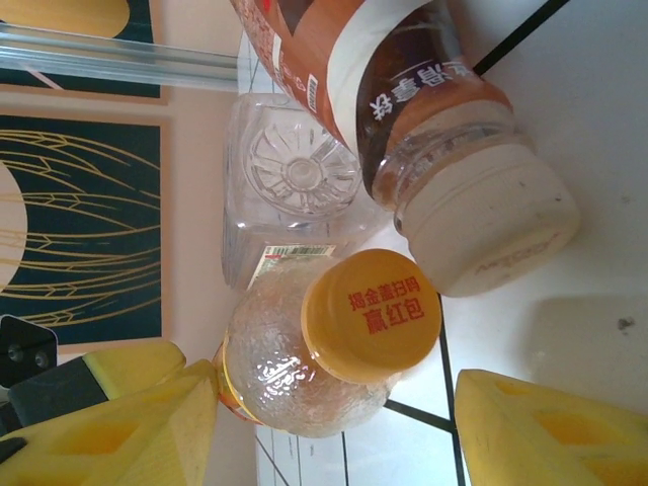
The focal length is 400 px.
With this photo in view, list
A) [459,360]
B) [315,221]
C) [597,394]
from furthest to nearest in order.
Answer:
1. [315,221]
2. [459,360]
3. [597,394]

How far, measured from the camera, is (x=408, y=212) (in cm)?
8.4

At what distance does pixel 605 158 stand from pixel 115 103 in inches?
25.30

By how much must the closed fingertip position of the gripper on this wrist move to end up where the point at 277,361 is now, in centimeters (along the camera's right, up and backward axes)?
(-1.7, -0.2, -3.5)

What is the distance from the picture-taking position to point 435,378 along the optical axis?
0.431 ft

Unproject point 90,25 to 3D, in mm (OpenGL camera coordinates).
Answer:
(-312, 297, -530)

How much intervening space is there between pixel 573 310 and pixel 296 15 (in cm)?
9.6

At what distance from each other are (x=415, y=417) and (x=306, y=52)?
12.5 cm

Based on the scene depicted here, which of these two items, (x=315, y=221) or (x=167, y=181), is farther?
(x=167, y=181)

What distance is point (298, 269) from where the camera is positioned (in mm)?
140

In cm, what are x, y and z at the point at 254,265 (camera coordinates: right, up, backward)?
(-2.7, -0.7, -15.8)

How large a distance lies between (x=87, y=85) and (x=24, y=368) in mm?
492

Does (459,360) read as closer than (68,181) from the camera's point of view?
Yes

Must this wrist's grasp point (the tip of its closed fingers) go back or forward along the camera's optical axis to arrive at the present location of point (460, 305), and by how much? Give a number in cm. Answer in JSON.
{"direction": "forward", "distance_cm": 2.6}

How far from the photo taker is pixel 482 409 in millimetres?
78

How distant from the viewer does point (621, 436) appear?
0.203ft

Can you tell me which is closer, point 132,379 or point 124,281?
point 132,379

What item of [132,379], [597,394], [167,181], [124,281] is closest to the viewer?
[597,394]

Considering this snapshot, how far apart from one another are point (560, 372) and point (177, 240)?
548 millimetres

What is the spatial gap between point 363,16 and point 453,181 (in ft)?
0.154

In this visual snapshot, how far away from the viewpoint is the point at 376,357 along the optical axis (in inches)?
3.44

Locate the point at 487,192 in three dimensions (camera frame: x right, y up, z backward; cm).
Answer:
(2.9, 1.0, -7.1)

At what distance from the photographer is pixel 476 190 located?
0.071 m

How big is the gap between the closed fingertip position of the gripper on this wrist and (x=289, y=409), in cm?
4.3

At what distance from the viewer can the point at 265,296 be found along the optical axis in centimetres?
13.8

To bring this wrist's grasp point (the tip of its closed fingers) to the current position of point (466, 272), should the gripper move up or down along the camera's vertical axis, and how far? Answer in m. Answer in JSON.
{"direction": "up", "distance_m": 0.030}

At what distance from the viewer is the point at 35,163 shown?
0.533 metres
